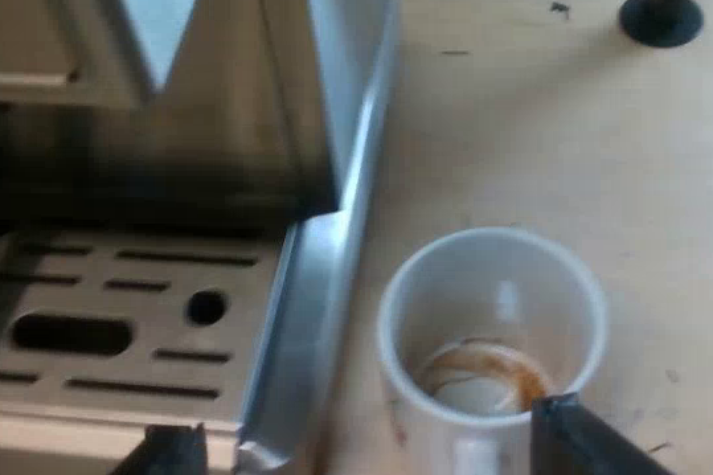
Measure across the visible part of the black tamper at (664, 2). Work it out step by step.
Physical size ≈ 4.2 cm
Edge pixels: (625, 2), (695, 2)
Size in the image = 695 − 625 = 70 px
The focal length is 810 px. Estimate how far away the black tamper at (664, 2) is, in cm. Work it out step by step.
Distance from the camera = focal length × physical size ÷ size in the image = 810 × 4.2 ÷ 70 = 48.6 cm
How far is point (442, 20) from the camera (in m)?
0.52
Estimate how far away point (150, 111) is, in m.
0.34
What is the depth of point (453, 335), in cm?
36.8
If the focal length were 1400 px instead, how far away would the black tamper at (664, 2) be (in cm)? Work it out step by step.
Distance from the camera = focal length × physical size ÷ size in the image = 1400 × 4.2 ÷ 70 = 84.0 cm
